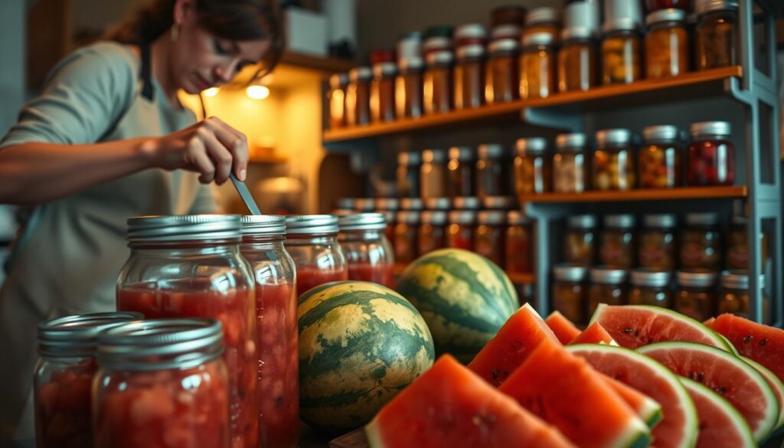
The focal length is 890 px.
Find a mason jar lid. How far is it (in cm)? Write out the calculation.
Position in the image: (160, 344)
Endpoints: (99, 350), (223, 338)
Apparent span = sqrt((223 - 99)**2 + (350 - 338)**2) = 125 px
True span ~ 9.6 cm
Depth = focal length * true span / apparent span = 890 * 9.6 / 125 = 68.4 cm
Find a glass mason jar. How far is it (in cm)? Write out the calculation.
Position in the image: (367, 248)
Endpoints: (354, 215), (384, 286)
Apparent span = sqrt((384 - 354)**2 + (286 - 215)**2) = 77 px
True span ~ 10.1 cm
Depth = focal length * true span / apparent span = 890 * 10.1 / 77 = 116.7 cm
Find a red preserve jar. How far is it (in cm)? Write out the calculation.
Position in the image: (315, 250)
Endpoints: (305, 215), (323, 283)
Apparent span = sqrt((323 - 305)**2 + (283 - 215)**2) = 70 px
True span ~ 8.2 cm
Depth = focal length * true span / apparent span = 890 * 8.2 / 70 = 104.3 cm
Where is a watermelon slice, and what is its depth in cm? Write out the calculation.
Position in the image: (722, 380)
Endpoints: (651, 344), (777, 414)
Apparent span = sqrt((777 - 651)**2 + (414 - 344)**2) = 144 px
True span ~ 14.1 cm
Depth = focal length * true span / apparent span = 890 * 14.1 / 144 = 87.1 cm
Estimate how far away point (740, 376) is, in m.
0.862
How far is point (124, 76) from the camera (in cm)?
145.6
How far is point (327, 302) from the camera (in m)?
0.940
